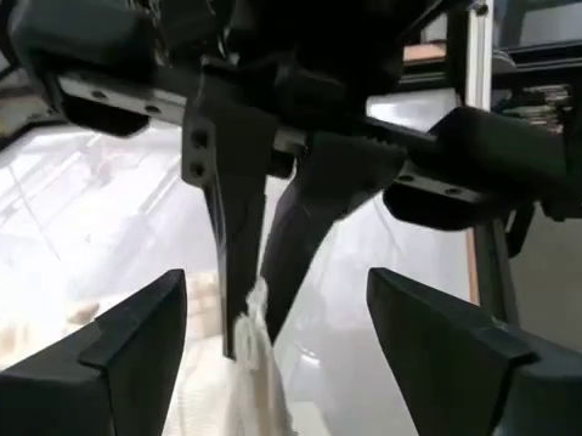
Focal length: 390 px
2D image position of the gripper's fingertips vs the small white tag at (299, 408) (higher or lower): higher
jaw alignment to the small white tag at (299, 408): right by 2.5 cm / down by 12.4 cm
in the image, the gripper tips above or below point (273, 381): above
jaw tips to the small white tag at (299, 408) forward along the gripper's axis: 8.1 cm
